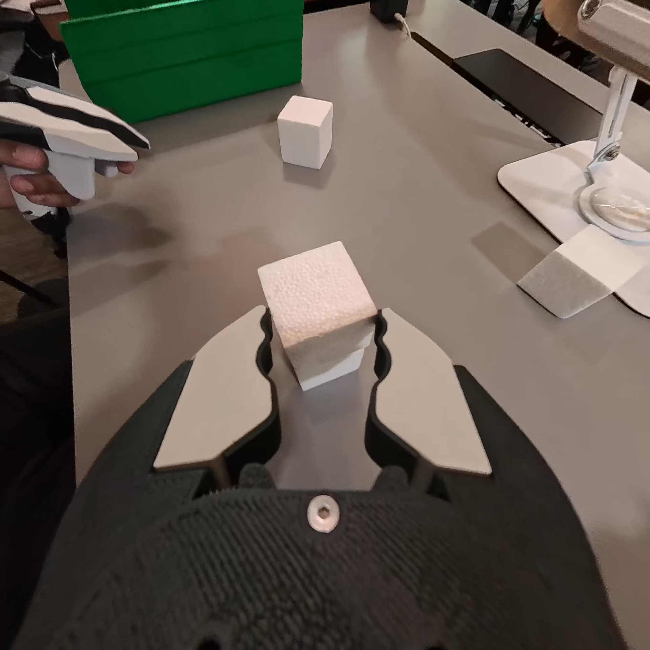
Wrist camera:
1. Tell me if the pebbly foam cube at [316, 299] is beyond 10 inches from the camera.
no
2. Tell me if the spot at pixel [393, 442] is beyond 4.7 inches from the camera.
no
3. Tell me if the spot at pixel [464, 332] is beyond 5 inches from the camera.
yes
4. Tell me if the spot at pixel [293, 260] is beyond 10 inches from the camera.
no
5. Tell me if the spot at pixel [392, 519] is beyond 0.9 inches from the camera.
yes
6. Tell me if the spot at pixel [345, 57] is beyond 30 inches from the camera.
no
